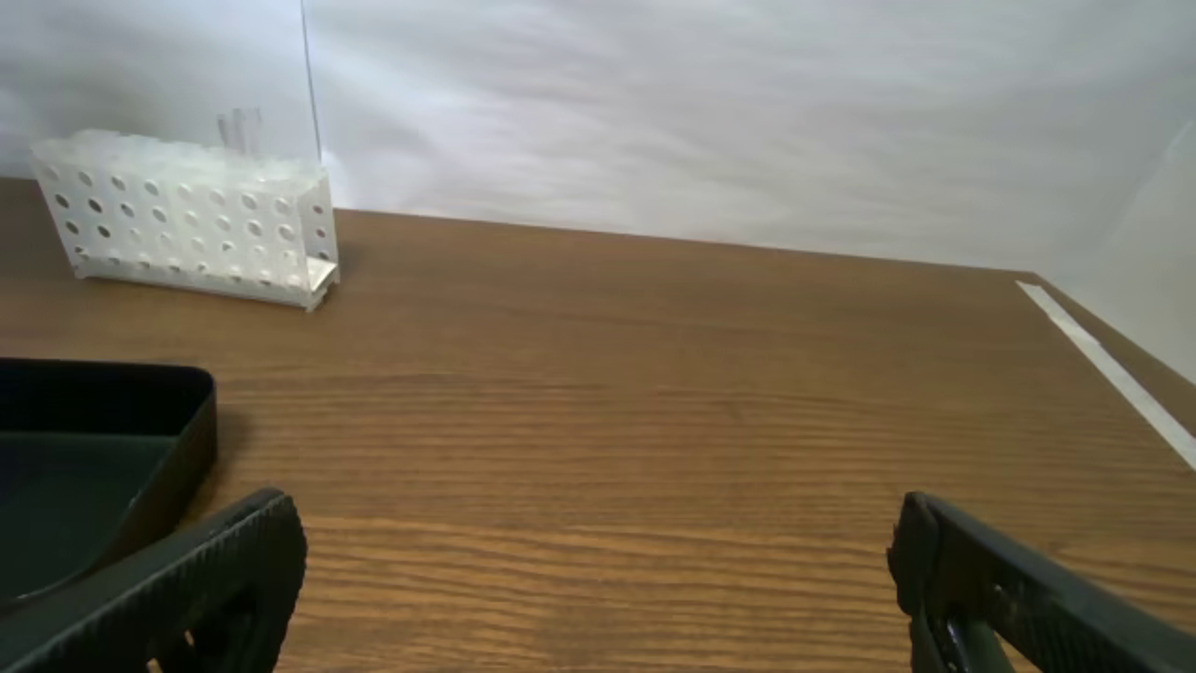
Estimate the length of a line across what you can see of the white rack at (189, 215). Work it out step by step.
True span: about 10.3 cm
Edges: (175, 287), (195, 144)
Apparent span = sqrt((195 - 175)^2 + (287 - 144)^2) = 144 px
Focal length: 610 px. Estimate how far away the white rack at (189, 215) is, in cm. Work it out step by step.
Distance from the camera = focal length * true span / apparent span = 610 * 10.3 / 144 = 43.6 cm
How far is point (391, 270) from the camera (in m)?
0.505
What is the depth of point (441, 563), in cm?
28.0
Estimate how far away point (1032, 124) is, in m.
0.587
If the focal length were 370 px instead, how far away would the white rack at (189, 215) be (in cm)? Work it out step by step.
Distance from the camera = focal length * true span / apparent span = 370 * 10.3 / 144 = 26.5 cm
